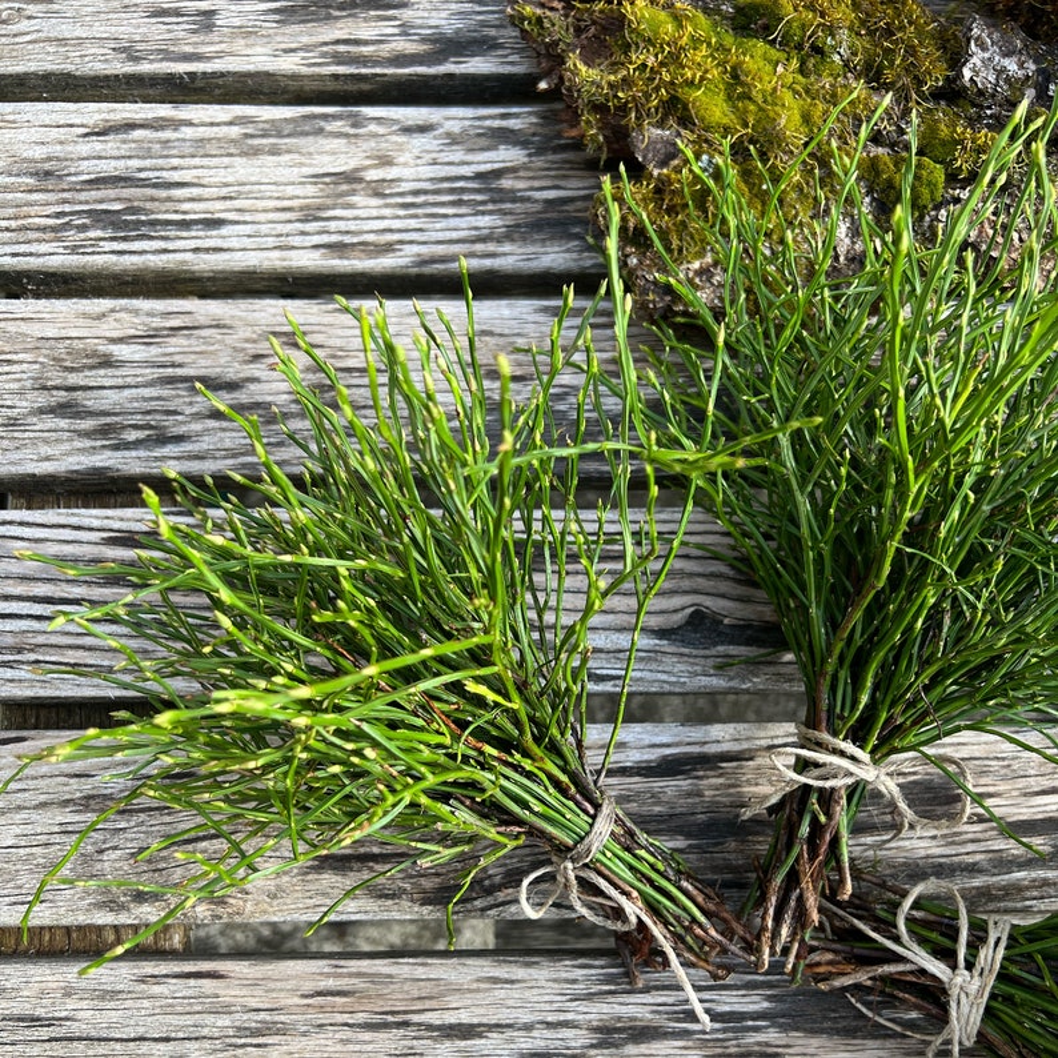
Estimate the depth separation of the twine bow knot seen at column 604, row 897 relative to the bundle of green stems seen at column 395, row 630. Round it.
Answer:
0.06 m.
What distance separates the bundle of green stems seen at column 395, row 630 from the spot at column 195, row 40? Round it.
Answer:
0.25 m.
What's the distance between the twine bow knot seen at column 604, row 897 and the spot at column 588, row 236? Round it.
Answer:
0.20 m.
Which is the closer of the two, the spot at column 588, row 236 or the spot at column 908, row 729?
Answer:
The spot at column 908, row 729.
distance camera the spot at column 195, row 40
Round it.
Answer:
0.51 m.
Not the pixel distance, the real one: how far is the spot at column 908, row 729 from the spot at column 501, row 885? Round it.
Answer:
0.13 m.
Estimate the camera's range to the spot at column 501, row 885. Round it.
Answer:
0.46 m.
